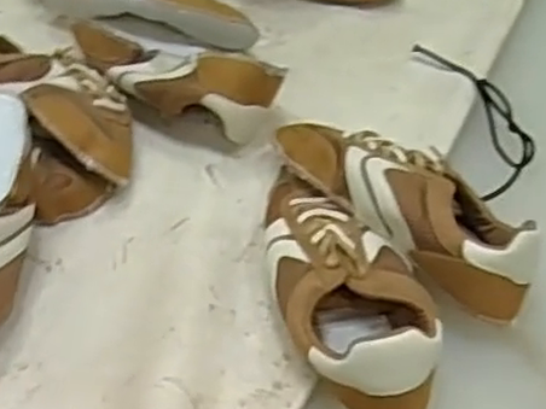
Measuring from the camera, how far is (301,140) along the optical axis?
2.297 ft

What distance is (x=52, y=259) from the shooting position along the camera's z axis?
0.69 metres

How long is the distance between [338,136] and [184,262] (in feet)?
0.54

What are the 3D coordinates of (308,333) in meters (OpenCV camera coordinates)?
(0.024, 0.091, 0.590)

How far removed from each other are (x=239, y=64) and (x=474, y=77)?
0.772ft

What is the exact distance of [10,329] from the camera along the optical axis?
2.123 feet

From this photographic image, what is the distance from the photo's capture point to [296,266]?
62.2 centimetres

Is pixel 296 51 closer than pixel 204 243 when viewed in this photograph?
No

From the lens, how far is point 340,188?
66.1 centimetres

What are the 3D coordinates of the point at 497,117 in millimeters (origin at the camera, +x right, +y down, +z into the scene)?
(204, -81, 793)

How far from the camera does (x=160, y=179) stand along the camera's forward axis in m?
0.75

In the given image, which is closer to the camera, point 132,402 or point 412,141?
point 132,402

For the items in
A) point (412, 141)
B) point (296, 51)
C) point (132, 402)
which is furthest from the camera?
point (296, 51)

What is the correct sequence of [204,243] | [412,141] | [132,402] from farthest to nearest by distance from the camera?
[412,141], [204,243], [132,402]

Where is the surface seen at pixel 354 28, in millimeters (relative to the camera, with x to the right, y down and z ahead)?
(85, -188, 887)

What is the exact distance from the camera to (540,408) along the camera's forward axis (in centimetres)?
60.8

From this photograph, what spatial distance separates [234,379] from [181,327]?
0.06m

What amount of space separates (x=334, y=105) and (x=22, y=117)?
11.69 inches

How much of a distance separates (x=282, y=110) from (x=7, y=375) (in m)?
0.35

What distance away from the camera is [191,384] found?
60.5cm

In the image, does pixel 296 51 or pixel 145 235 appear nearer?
pixel 145 235

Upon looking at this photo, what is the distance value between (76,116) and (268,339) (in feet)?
0.84

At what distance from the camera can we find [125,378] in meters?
0.62
